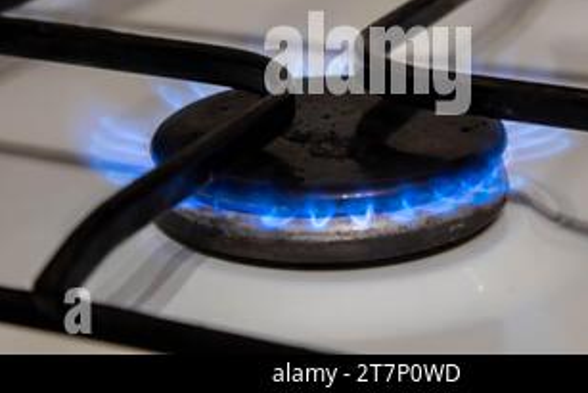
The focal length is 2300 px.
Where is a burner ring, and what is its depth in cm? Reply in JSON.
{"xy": [339, 181], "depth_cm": 48.7}
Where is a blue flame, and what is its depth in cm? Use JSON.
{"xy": [318, 208], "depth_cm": 48.1}
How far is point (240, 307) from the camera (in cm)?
47.2
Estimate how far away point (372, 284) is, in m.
0.481
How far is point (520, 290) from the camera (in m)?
0.480
